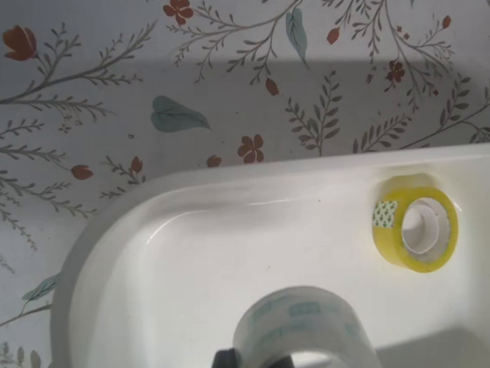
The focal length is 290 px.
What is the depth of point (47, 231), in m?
0.150
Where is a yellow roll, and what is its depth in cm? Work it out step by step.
Location: (424, 258)
Opposite edges: (373, 230), (458, 230)
Apparent size = 458 − 373 = 85 px
Physical size ≈ 5.2 cm
Depth = focal length × physical size ÷ apparent size = 290 × 5.2 ÷ 85 = 17.7 cm
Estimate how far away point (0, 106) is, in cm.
14.4
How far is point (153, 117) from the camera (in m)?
0.158
